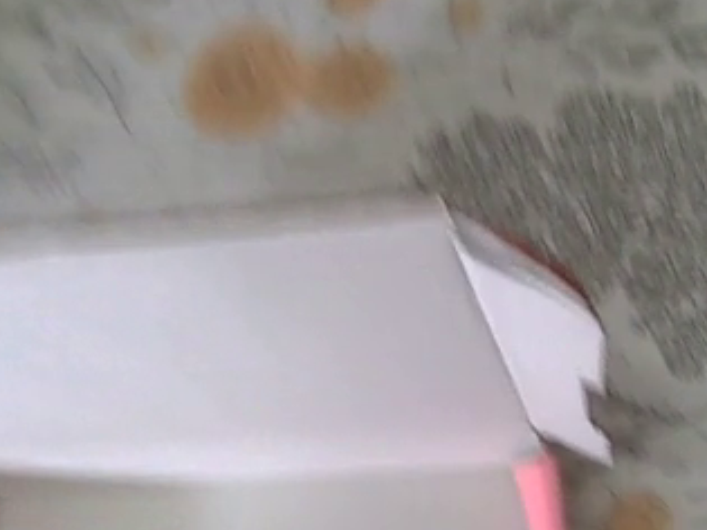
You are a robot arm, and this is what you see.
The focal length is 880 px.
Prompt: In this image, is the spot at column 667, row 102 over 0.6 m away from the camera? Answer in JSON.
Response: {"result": false}

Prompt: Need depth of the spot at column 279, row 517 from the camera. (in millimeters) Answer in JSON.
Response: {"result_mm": 290}

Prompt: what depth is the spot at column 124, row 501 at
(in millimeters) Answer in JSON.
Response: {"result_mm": 307}

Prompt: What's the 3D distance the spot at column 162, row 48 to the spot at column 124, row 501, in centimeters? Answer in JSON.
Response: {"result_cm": 17.2}

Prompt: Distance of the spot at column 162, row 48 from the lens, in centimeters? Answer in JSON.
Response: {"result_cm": 35.9}

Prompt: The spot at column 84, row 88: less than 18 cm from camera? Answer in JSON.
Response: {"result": false}

